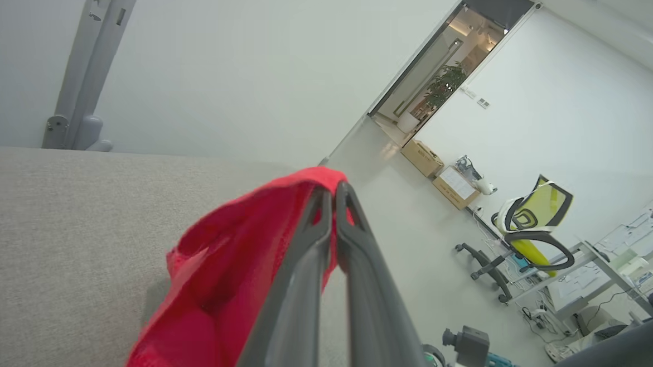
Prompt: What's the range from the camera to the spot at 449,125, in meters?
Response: Roughly 3.67 m.

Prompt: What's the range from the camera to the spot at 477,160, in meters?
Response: Roughly 3.50 m.

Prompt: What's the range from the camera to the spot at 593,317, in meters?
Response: Roughly 2.50 m.

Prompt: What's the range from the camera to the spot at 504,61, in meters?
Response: Roughly 3.35 m.

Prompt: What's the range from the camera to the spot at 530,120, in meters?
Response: Roughly 3.22 m.

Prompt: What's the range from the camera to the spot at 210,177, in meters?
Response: Roughly 0.51 m.

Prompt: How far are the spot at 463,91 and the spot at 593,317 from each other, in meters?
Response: Roughly 2.82 m.

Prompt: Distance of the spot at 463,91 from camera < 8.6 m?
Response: Yes.

